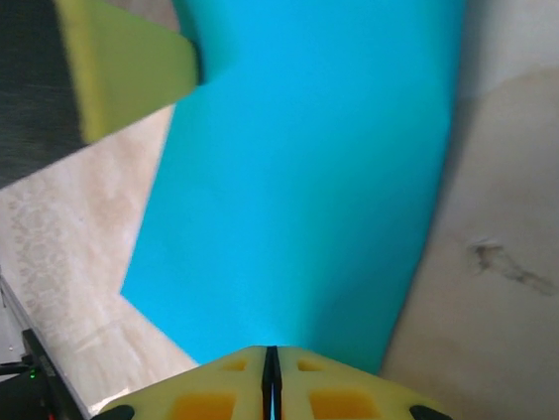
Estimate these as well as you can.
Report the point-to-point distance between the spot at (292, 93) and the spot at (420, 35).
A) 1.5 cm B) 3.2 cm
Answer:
B) 3.2 cm
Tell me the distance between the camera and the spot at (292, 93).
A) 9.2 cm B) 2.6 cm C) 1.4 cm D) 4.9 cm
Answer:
A) 9.2 cm
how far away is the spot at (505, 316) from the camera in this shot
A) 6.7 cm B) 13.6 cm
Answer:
A) 6.7 cm
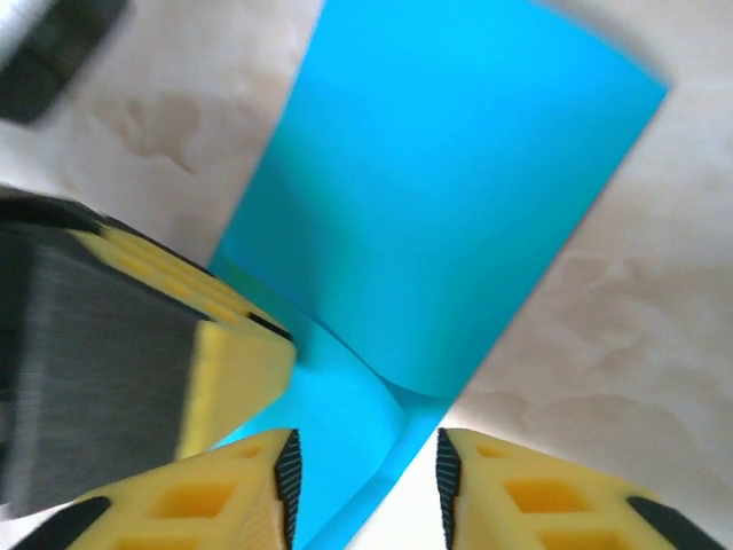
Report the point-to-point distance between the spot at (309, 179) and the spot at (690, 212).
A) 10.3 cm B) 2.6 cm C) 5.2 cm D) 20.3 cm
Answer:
A) 10.3 cm
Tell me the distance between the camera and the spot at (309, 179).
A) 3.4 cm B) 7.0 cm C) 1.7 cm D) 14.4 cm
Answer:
D) 14.4 cm
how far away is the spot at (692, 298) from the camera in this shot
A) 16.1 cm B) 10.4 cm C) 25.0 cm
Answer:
B) 10.4 cm
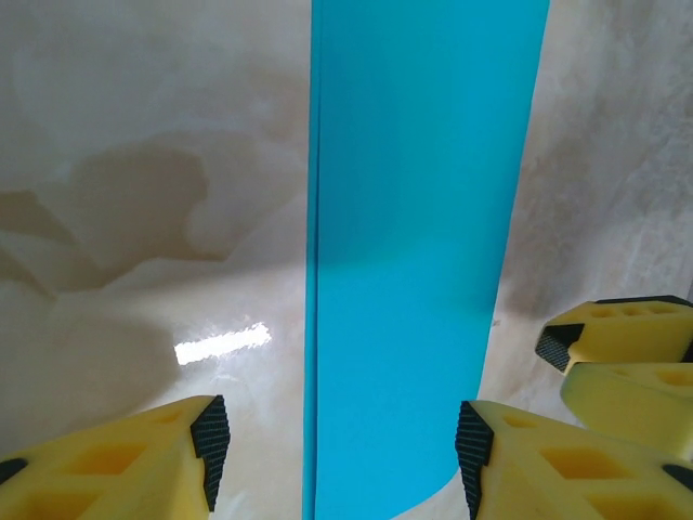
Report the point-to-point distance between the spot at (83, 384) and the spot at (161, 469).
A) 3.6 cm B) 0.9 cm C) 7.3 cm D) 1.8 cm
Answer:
A) 3.6 cm
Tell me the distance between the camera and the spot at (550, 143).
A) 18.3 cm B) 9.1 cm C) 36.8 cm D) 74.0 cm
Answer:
A) 18.3 cm
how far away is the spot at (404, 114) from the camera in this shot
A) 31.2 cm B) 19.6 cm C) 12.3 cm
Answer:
C) 12.3 cm
